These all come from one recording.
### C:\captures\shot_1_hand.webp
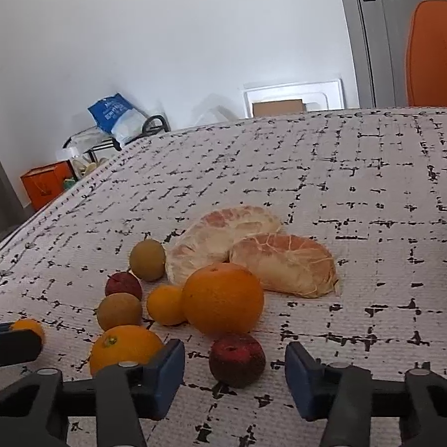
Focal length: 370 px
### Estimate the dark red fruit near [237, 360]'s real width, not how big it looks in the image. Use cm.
About 2.6 centimeters across.

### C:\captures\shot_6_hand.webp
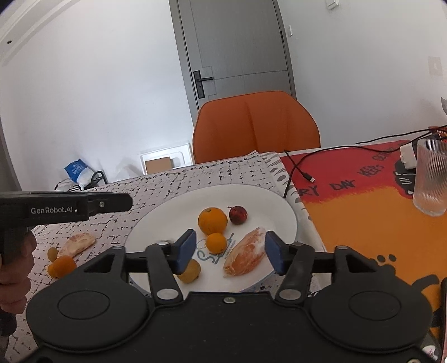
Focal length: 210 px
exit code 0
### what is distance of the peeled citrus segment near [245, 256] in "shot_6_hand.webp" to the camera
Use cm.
It's about 20.3 centimeters away.

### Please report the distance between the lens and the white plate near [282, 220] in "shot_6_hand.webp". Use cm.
Maybe 23.3 centimeters.

